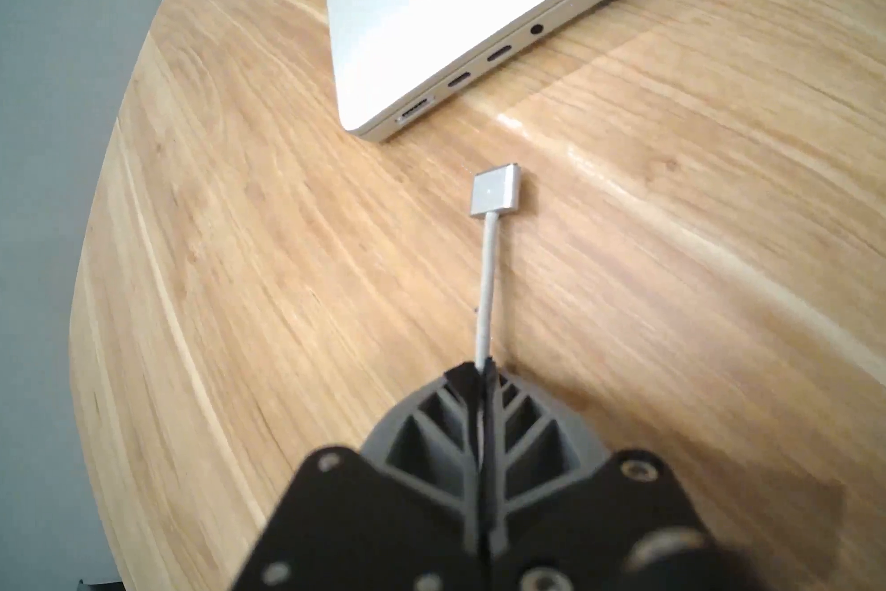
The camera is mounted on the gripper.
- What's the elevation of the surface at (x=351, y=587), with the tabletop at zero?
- About 6.9 cm.
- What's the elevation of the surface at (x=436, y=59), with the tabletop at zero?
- About 1.6 cm.
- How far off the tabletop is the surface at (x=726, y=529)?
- About 0.0 cm.
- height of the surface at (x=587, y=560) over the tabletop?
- About 4.8 cm.
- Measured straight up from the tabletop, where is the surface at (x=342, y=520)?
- About 6.3 cm.
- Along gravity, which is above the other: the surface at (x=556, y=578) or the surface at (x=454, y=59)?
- The surface at (x=556, y=578).
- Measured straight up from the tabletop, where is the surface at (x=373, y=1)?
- About 1.7 cm.
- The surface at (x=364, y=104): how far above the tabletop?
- About 1.7 cm.
